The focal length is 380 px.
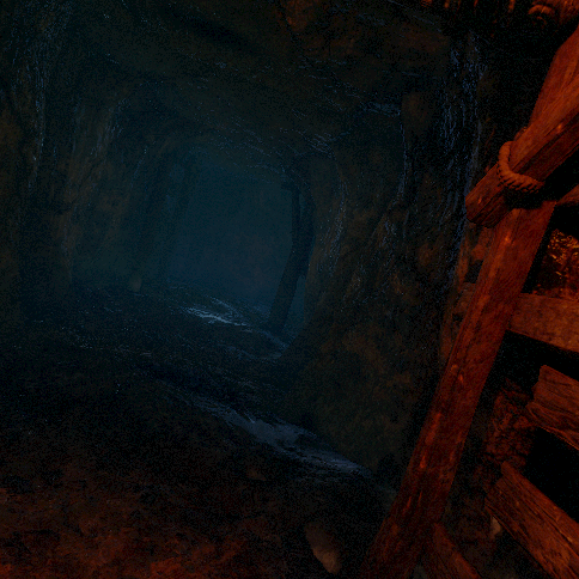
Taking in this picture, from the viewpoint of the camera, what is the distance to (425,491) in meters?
2.05

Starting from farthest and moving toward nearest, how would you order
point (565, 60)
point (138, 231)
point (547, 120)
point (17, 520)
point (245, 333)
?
point (138, 231) → point (245, 333) → point (17, 520) → point (565, 60) → point (547, 120)

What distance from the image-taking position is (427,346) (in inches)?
150

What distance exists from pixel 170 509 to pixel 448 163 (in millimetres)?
4285

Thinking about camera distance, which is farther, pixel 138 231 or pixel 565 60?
pixel 138 231

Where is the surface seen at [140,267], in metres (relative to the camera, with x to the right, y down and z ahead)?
(-4.09, -0.59, 10.53)

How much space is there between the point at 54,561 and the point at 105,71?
7141 millimetres

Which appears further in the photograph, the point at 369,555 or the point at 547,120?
the point at 369,555

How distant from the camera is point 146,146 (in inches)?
358

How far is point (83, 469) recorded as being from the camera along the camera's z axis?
3.20 m

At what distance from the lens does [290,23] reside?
13.3 feet

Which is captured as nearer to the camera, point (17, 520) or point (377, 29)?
point (17, 520)

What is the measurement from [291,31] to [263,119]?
3369mm

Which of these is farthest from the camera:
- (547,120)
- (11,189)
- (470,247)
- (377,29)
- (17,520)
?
(11,189)

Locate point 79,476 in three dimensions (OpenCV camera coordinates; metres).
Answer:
(-1.74, 1.56, 3.09)

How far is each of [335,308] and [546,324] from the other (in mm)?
4991

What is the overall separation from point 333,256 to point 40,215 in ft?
17.3

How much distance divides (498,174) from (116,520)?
3264mm

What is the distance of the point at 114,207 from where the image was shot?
30.2ft

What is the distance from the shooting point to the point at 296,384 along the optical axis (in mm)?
5807

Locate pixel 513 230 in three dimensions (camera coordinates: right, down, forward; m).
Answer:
(1.14, -0.30, 1.97)

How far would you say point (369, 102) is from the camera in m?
5.28

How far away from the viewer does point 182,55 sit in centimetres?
603
